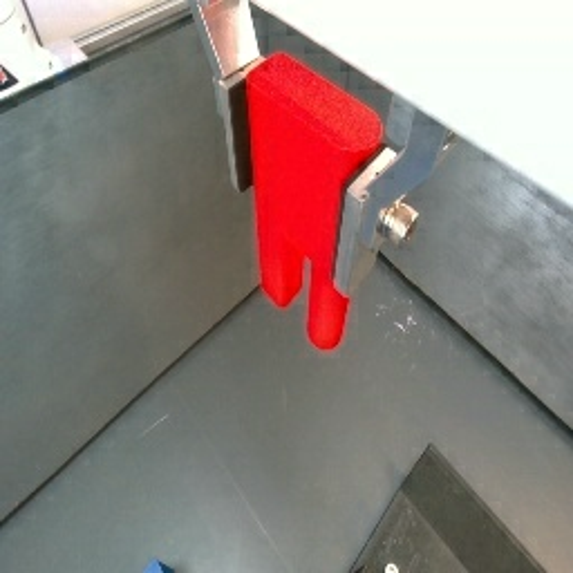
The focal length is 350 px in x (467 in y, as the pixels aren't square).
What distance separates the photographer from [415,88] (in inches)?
2.86

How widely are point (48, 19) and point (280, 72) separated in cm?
74.8

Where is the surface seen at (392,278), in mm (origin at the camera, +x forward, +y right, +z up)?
(408, 132, 7)

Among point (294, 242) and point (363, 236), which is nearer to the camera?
point (363, 236)

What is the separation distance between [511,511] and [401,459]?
0.308ft

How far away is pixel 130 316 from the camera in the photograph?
0.323m

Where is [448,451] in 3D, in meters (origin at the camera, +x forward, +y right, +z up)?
(0.319, 0.156, -0.114)

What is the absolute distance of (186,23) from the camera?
33.5cm

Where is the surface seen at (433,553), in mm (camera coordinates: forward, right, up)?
(275, 122, -160)

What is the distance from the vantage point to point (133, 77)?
313mm

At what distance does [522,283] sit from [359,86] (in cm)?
25.0

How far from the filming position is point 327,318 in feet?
0.560

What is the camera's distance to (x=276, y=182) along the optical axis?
0.455 ft

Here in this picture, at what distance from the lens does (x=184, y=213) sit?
344 millimetres

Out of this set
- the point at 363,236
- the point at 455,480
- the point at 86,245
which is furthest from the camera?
the point at 86,245

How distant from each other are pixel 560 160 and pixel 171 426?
12.80 inches

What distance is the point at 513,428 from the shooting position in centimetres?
33.0

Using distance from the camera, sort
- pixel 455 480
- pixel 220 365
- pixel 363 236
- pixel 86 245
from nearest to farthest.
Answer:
pixel 363 236 < pixel 455 480 < pixel 86 245 < pixel 220 365

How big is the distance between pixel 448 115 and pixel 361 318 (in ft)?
1.058

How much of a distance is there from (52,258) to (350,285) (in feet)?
0.876

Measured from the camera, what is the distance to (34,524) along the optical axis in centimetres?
28.5

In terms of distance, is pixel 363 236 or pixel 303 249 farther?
pixel 303 249

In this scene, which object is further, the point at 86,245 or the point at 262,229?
the point at 86,245
